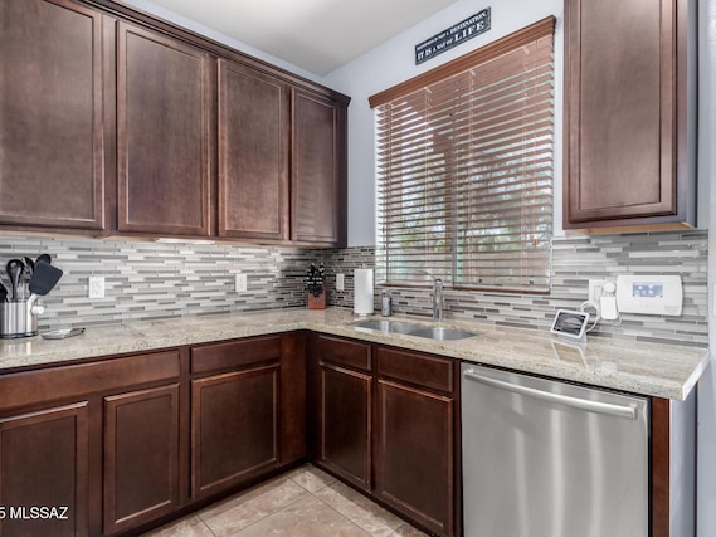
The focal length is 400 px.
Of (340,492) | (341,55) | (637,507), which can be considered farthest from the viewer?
(341,55)

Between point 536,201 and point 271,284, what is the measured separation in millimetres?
1859

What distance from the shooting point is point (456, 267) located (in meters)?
2.40

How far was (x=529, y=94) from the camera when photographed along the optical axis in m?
2.05

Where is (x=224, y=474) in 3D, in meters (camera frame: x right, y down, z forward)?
(-0.68, 1.05, 2.07)

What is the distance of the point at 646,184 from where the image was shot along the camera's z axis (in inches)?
56.7

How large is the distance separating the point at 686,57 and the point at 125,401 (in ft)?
8.27

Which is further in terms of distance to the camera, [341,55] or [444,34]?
[341,55]

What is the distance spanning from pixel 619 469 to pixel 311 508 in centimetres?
146

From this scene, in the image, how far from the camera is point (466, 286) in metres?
2.33

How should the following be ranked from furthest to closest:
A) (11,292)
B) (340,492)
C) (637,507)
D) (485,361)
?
(340,492) → (11,292) → (485,361) → (637,507)

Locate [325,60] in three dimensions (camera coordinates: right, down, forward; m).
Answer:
(-0.24, -1.56, 3.04)

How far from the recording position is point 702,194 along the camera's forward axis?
1525mm

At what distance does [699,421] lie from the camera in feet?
5.00

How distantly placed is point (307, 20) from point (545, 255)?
1997 mm

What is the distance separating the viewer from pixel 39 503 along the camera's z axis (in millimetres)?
1566

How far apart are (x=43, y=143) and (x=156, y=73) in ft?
2.13

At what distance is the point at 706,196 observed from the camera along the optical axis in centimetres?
152

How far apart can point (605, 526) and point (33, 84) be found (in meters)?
2.72

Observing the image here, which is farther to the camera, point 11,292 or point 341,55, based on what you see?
point 341,55

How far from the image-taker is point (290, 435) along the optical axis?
233cm

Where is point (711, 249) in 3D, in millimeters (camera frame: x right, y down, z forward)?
(1334, -71, 1508)
